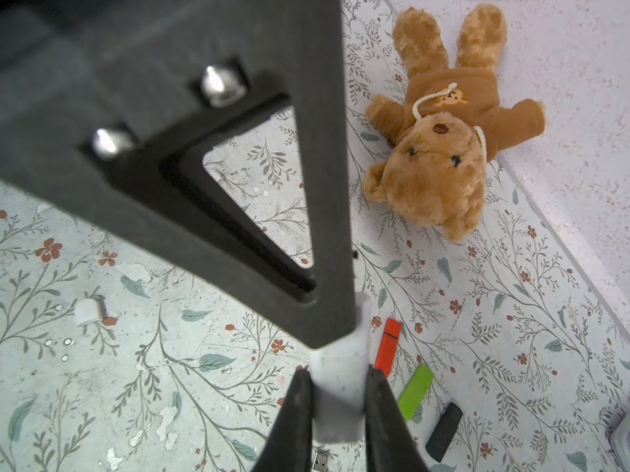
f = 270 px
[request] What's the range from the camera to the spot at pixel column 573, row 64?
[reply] The spot at pixel column 573, row 64 sits about 0.340 m away.
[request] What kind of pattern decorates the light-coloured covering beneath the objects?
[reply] It has a floral pattern of winding stems, leaves and small reddish flowers.
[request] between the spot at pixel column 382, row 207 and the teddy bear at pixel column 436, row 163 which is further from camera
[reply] I'd go with the spot at pixel column 382, row 207.
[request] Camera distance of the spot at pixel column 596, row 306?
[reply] Around 0.377 m.
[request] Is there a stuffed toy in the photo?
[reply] Yes, a stuffed toy is lying on the surface.
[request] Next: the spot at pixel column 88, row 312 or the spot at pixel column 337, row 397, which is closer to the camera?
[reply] The spot at pixel column 337, row 397 is in front.
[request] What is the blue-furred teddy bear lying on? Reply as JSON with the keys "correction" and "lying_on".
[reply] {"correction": "The teddy bear's fur is brown, not blue.", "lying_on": "a light patterned surface"}
